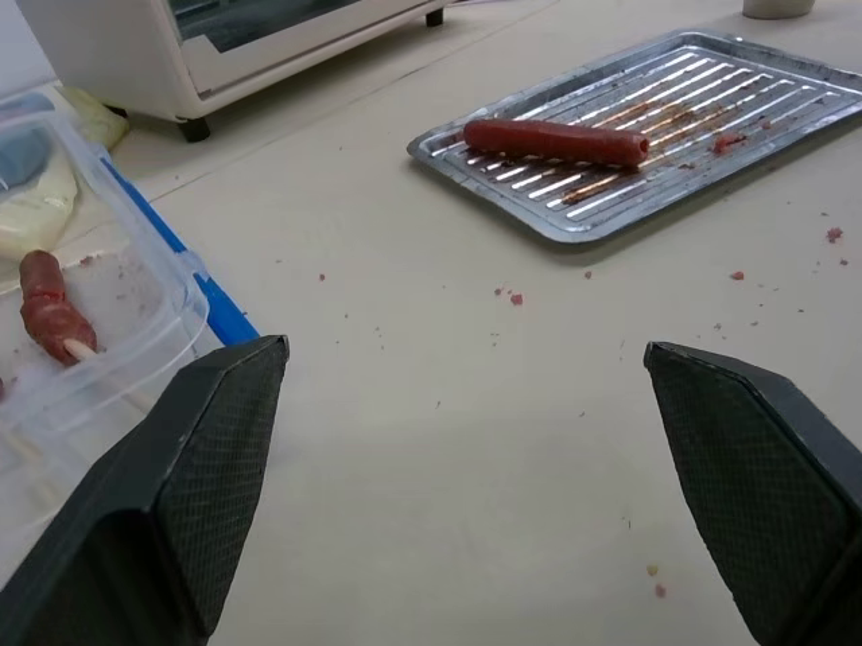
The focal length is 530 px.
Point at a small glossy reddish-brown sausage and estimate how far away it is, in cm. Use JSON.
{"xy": [546, 140], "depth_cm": 26.7}
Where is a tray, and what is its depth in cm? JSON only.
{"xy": [683, 88], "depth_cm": 31.2}
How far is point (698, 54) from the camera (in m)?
0.346
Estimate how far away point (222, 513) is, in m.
0.071
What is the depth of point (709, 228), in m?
0.226
